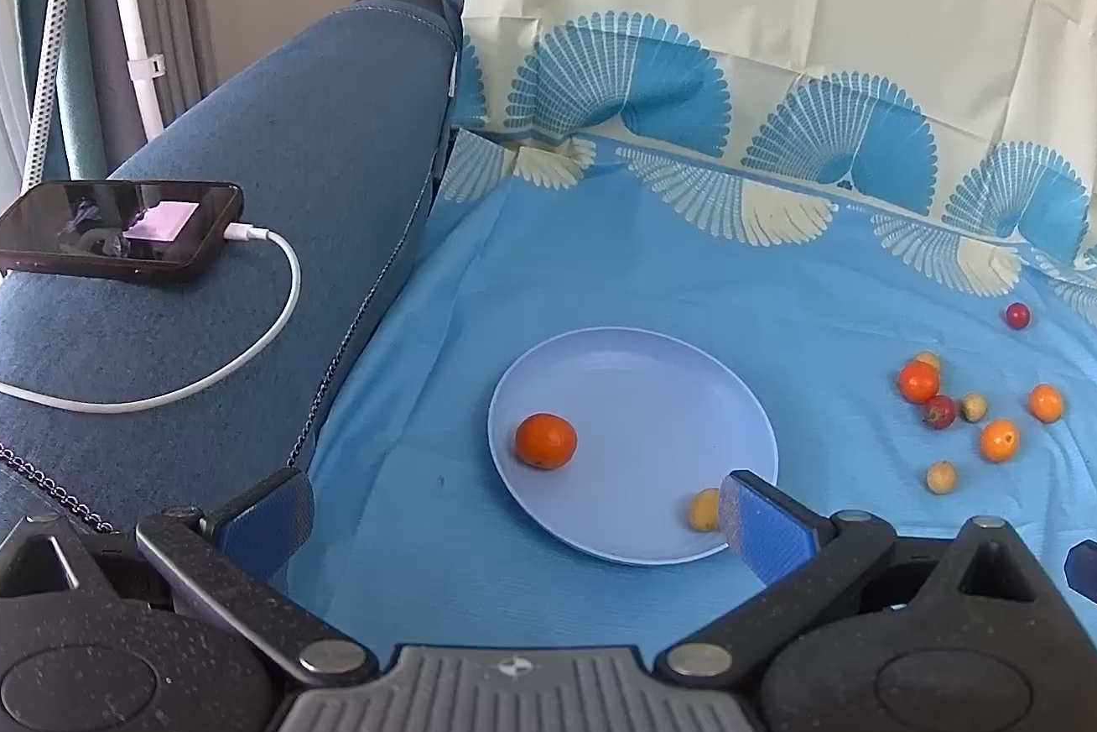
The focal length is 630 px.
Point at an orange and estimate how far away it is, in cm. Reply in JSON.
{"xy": [547, 440], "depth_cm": 37.3}
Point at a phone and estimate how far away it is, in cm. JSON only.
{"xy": [115, 230], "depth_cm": 27.1}
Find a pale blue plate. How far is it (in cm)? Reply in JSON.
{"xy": [647, 385], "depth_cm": 44.2}
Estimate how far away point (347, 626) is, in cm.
29.9
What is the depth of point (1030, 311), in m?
0.555
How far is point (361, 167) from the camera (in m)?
0.432
